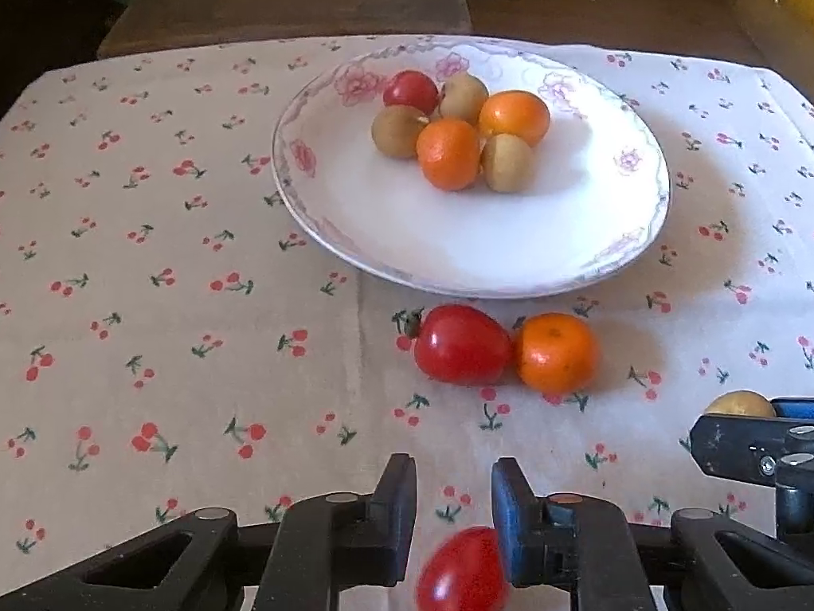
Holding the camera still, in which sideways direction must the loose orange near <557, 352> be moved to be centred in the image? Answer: Left.
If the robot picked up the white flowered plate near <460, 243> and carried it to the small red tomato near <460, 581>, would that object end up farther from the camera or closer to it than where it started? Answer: Closer.
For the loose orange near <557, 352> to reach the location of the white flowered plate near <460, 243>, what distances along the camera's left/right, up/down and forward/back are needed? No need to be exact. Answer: Left 4 cm; up 5 cm; forward 5 cm.
